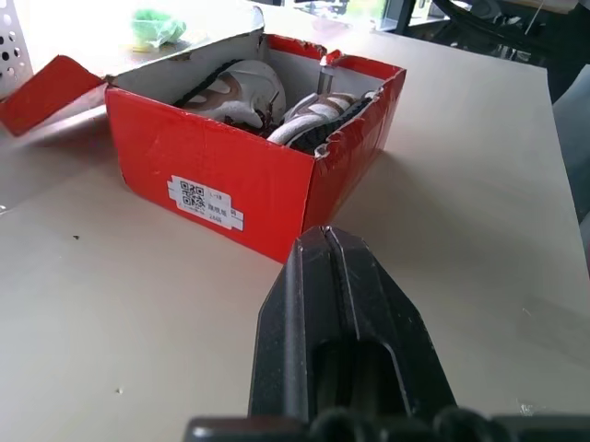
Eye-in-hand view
the spot at pixel (x=544, y=343) depth from viewpoint = 21.0 centimetres
the spot at pixel (x=315, y=222) depth estimate = 22.8 centimetres
the spot at pixel (x=300, y=145) z-depth = 23.3 centimetres
